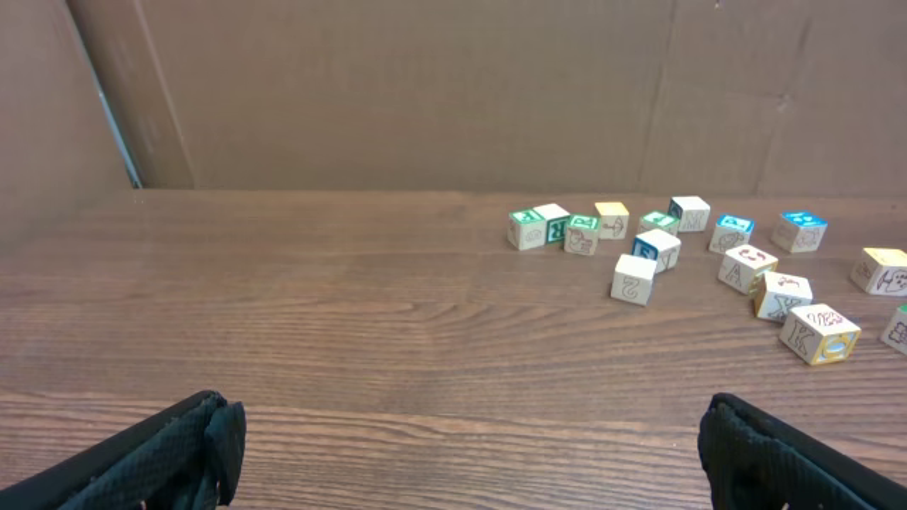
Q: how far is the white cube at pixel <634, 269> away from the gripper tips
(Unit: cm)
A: 32.8 centimeters
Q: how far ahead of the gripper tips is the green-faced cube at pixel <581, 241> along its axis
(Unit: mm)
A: 351 millimeters
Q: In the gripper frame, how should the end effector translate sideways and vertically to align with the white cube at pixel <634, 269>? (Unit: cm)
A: right by 15.1 centimeters / down by 10.8 centimeters
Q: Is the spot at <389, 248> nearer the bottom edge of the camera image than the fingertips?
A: no
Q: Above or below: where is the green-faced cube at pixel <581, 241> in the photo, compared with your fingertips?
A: above
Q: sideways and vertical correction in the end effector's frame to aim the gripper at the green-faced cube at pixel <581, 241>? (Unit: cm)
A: right by 12.8 centimeters / down by 11.9 centimeters
